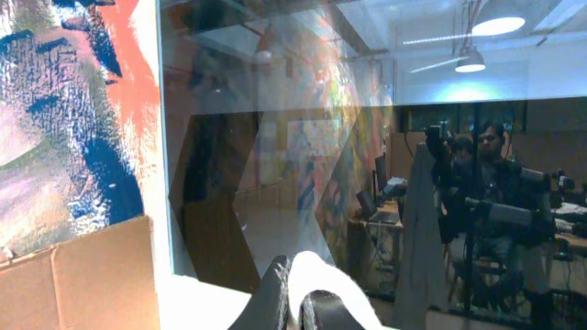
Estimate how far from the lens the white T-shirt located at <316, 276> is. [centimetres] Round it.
Roughly 8cm.

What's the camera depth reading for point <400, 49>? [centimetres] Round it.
It's roughly 54cm from the lens.

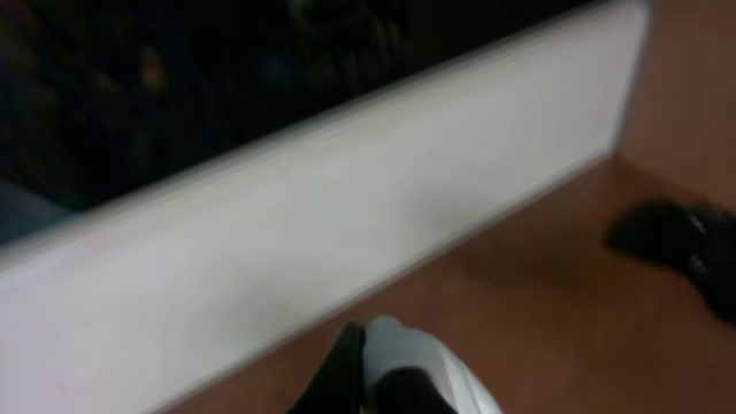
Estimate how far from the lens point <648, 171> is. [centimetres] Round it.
Roughly 93cm.

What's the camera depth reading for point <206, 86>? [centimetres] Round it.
It's roughly 49cm from the lens.

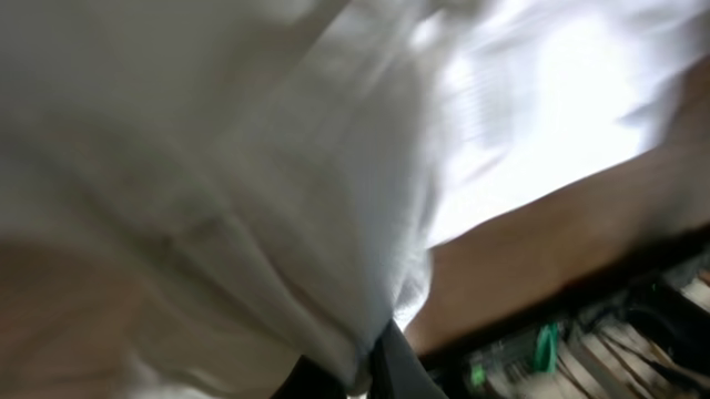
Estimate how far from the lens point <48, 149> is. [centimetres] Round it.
Roughly 17cm.

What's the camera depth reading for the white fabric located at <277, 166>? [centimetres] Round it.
It's roughly 21cm from the lens.

